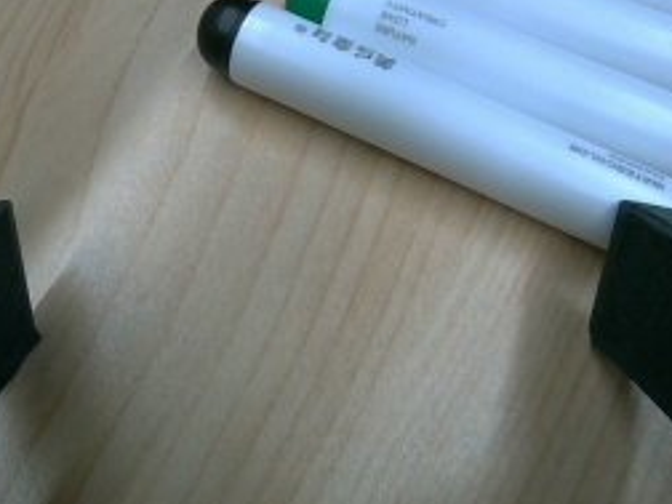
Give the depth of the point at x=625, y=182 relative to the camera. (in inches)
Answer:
4 inches or so.
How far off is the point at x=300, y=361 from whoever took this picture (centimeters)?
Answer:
Looks like 11 centimeters.
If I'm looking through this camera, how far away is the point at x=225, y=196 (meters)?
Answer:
Approximately 0.12 meters.
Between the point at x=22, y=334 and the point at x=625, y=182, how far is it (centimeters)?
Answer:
Best guess: 10 centimeters.
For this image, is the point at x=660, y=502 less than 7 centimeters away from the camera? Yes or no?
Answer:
no
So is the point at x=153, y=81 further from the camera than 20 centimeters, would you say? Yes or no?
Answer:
no
